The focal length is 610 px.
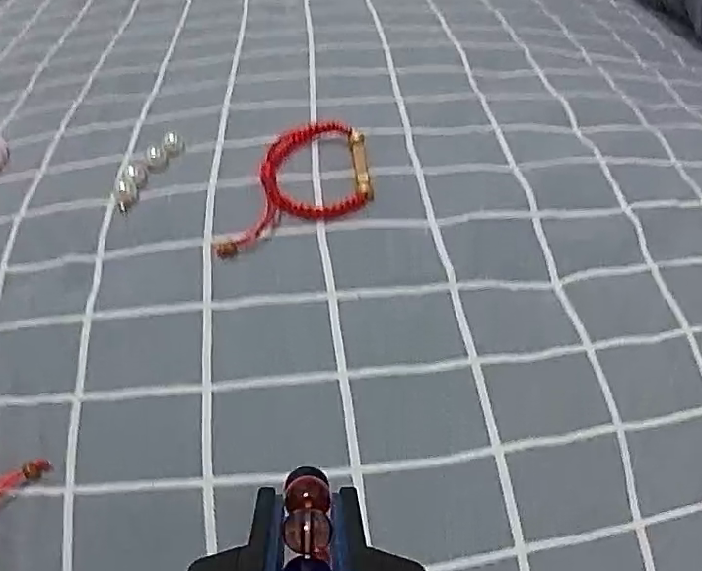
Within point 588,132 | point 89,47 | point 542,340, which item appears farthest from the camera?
point 89,47

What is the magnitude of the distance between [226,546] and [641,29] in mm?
527

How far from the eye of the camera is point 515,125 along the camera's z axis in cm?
32.6

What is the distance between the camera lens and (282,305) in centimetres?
23.8

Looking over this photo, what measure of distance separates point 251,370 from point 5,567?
0.376 feet

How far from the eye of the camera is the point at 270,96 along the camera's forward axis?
0.346 meters

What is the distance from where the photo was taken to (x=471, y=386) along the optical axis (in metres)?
0.218

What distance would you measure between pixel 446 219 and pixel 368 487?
0.130m

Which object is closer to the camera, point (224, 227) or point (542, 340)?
point (542, 340)

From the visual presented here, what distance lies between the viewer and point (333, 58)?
383mm

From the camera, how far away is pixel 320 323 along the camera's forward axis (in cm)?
23.3

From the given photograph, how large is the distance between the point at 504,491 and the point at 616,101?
27.4 centimetres

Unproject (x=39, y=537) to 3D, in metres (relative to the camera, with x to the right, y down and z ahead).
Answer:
(-0.104, 0.083, 0.171)

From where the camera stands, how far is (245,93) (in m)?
0.349

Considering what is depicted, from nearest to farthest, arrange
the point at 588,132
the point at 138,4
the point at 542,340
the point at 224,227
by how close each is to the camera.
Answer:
the point at 542,340, the point at 224,227, the point at 588,132, the point at 138,4

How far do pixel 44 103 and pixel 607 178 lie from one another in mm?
344

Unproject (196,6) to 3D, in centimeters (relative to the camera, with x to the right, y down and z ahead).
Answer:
(-12.4, -23.7, 46.0)

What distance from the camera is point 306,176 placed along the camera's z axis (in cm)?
29.1

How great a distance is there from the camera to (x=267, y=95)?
13.68 inches

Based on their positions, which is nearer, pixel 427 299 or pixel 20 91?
pixel 427 299

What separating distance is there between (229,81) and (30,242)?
165 millimetres

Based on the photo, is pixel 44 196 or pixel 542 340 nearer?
pixel 542 340

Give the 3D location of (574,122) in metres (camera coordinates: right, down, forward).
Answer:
(0.130, -0.097, 0.330)
